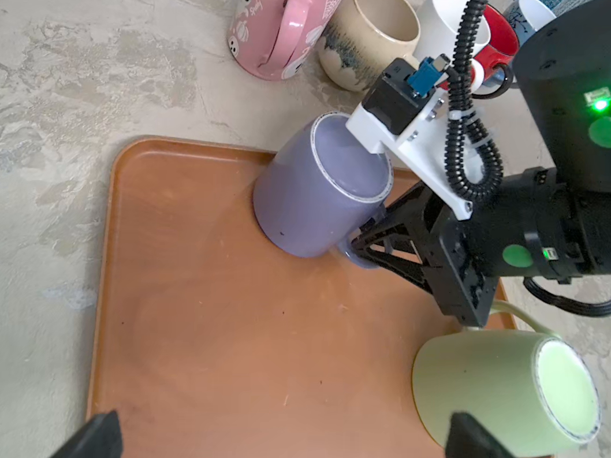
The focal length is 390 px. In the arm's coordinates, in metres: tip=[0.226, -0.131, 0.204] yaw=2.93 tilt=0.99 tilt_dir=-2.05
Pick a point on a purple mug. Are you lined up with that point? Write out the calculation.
Purple mug: pixel (309, 201)
Spot straight below the gripper: (167, 394)
Gap right in the picture ≈ 0.075 m
Gap up in the picture ≈ 0.115 m
Picture right, in the arm's axes = (cos(yaw), sin(yaw)) = (cos(2.93), sin(2.93)) = (-0.978, 0.210)
Picture up, in the arm's axes = (-sin(yaw), cos(yaw)) = (-0.210, -0.978)
Move = gap right × picture right + gap up × picture up = 0.075 × (-0.978, 0.210) + 0.115 × (-0.210, -0.978) = (-0.098, -0.097) m
New position = tip + move = (0.226, -0.131) + (-0.098, -0.097) = (0.128, -0.228) m
Length of the move = √((-0.098)² + (-0.097)²) = 0.138 m
Lined up (within 0.02 m)? 0.138 ≥ 0.02, so no
